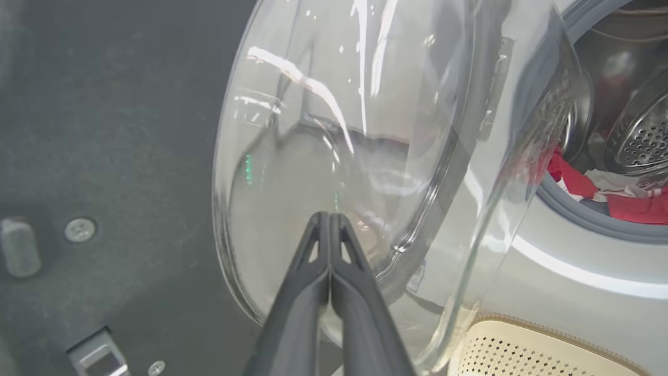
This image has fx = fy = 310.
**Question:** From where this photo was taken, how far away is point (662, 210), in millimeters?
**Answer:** About 365 mm.

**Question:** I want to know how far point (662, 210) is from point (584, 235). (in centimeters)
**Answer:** About 8.9 cm.

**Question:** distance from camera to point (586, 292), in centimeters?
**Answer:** About 42.2 cm.

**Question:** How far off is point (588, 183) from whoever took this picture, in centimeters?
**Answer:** About 39.9 cm.

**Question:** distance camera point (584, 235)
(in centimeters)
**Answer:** About 40.3 cm.

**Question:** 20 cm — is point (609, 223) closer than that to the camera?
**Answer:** No.

